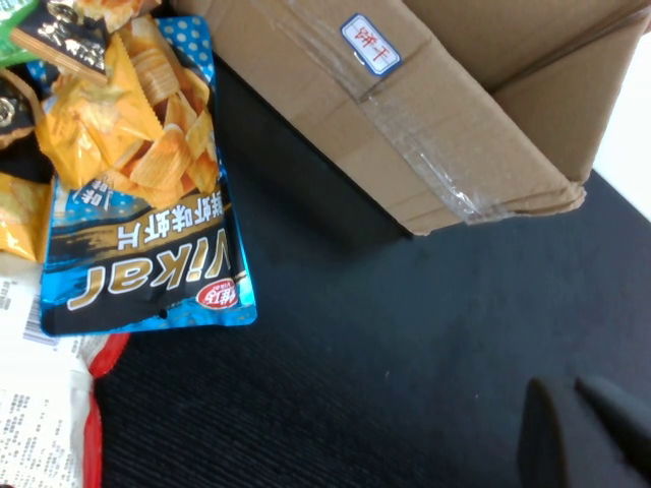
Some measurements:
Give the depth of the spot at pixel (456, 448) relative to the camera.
54.1 centimeters
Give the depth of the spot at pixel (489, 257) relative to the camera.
59.3 centimeters
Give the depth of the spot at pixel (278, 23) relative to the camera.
41.0 centimeters
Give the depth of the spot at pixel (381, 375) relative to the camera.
52.0 centimeters
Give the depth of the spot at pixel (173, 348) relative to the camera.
44.8 centimeters
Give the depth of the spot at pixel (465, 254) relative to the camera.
58.1 centimeters
